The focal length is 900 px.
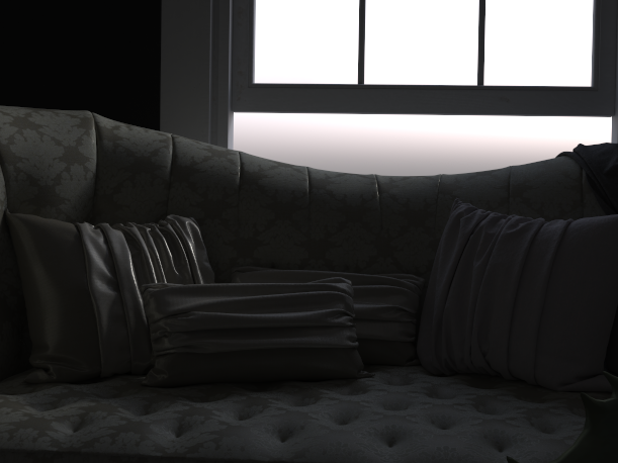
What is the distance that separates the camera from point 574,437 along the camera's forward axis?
1736 millimetres

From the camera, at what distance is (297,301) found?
2.21 metres

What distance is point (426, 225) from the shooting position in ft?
8.46

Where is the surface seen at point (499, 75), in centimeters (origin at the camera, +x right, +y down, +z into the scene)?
(68, -56, 316)

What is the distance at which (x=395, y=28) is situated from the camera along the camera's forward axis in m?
3.19

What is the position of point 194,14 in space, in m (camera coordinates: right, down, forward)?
(-0.40, -0.77, 3.16)

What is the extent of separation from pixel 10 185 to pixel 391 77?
1427 millimetres

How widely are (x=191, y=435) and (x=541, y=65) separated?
6.54 ft

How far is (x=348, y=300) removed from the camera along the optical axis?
2.27m

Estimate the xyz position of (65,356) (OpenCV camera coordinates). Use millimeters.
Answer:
(-577, 295, 2159)

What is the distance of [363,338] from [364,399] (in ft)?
1.16

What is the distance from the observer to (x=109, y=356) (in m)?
2.17

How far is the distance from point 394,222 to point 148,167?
734 mm

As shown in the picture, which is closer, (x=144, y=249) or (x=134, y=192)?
(x=144, y=249)

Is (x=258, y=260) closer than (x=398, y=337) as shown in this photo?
No

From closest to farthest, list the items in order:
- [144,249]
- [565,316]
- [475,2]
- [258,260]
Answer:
[565,316] < [144,249] < [258,260] < [475,2]

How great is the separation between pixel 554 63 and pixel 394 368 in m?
1.41

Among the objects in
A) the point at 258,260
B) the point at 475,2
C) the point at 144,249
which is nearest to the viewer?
the point at 144,249

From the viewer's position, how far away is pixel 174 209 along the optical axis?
261 centimetres

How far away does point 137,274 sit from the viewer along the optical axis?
2.31m

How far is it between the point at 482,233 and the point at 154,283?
0.85 meters

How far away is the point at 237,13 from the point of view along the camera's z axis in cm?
322

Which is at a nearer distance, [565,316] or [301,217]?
[565,316]
